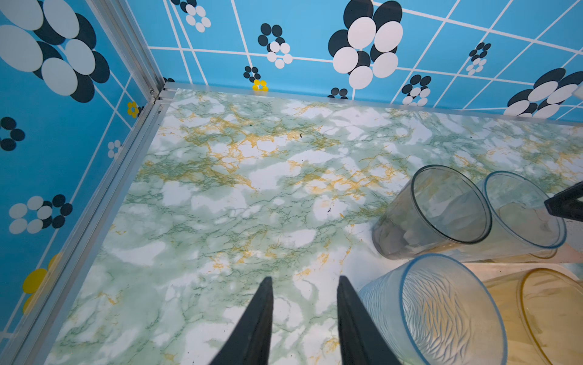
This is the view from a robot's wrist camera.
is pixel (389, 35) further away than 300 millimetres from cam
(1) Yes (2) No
1
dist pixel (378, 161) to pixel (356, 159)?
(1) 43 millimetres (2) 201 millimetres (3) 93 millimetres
1
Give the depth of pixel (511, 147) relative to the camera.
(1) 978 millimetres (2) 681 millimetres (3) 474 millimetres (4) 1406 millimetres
3
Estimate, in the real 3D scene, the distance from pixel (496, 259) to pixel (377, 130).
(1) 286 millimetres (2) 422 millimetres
1
